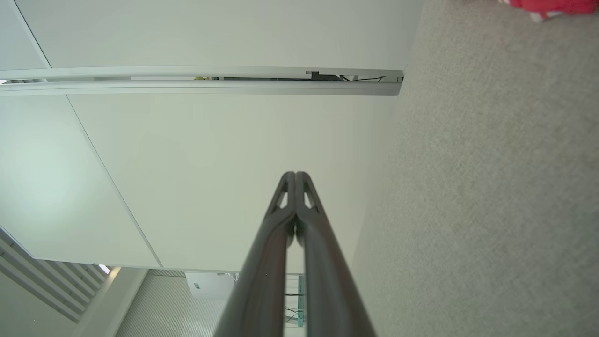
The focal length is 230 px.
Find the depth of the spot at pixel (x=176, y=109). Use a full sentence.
In this image, the depth of the spot at pixel (x=176, y=109) is roughly 0.701 metres.

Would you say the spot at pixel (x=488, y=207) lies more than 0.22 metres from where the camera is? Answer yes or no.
No

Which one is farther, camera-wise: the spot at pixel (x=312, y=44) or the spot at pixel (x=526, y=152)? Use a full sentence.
Given the spot at pixel (x=312, y=44) and the spot at pixel (x=526, y=152), the farther one from the lens is the spot at pixel (x=312, y=44).

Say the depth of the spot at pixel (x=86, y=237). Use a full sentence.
The range from the camera to the spot at pixel (x=86, y=237) is 1.115 metres.

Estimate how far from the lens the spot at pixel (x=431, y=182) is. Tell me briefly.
The depth of the spot at pixel (x=431, y=182) is 0.239 metres.

